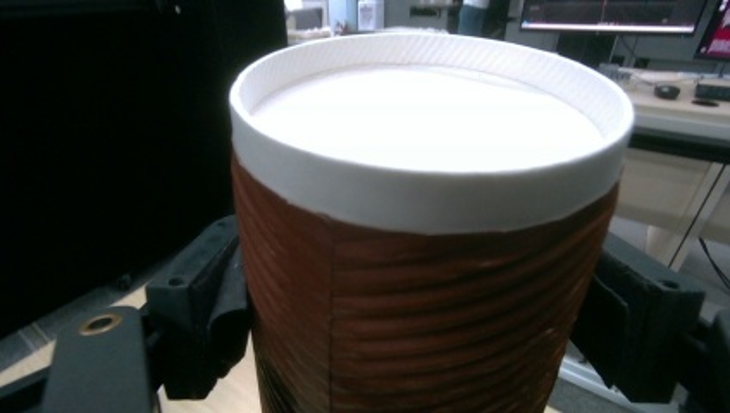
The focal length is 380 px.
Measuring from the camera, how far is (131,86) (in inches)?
33.38

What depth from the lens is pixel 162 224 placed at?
103.5cm

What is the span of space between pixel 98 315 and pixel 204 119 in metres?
1.084

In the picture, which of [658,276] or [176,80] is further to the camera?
[176,80]

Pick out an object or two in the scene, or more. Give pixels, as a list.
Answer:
- cup [422,284]

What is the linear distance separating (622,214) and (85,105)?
1698 millimetres

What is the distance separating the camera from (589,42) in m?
1.556

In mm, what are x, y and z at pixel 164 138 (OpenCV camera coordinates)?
(-514, -174, 958)

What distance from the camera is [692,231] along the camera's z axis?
4.209ft

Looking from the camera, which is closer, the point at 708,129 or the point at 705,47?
the point at 708,129

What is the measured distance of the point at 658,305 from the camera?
6.3 cm

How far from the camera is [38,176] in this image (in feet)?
2.467

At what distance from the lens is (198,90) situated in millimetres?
999

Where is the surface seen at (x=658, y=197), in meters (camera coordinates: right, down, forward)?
(1.035, -0.032, 1.306)

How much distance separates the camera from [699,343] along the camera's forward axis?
0.063 metres

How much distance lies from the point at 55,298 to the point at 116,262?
14.1 centimetres

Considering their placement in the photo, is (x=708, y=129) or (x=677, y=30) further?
(x=677, y=30)
